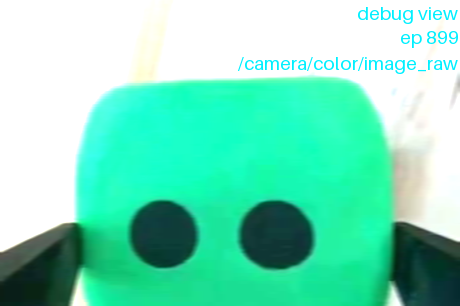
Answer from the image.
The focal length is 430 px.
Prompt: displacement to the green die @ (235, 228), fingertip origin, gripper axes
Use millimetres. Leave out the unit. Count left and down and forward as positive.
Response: [+1, -6, -6]

